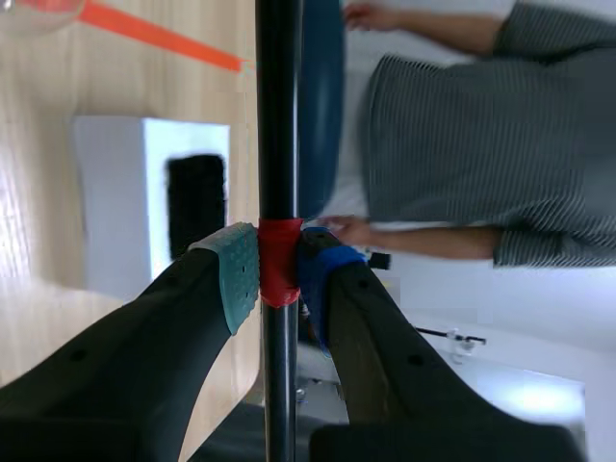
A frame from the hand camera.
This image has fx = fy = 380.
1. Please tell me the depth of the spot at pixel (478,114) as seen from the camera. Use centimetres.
65.8
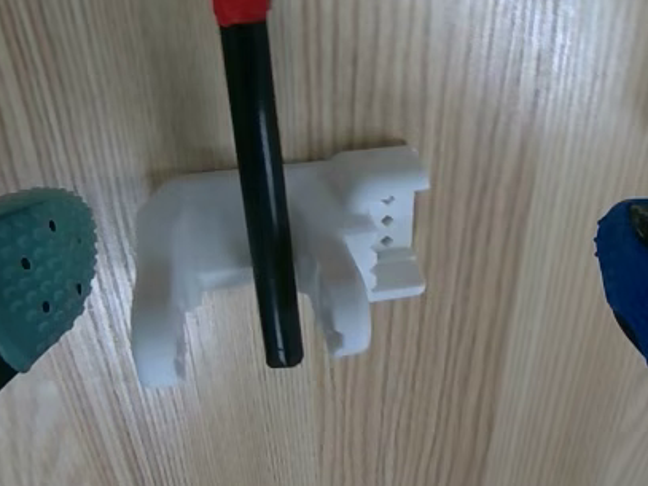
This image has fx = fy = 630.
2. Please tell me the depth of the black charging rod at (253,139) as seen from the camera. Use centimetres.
15.4
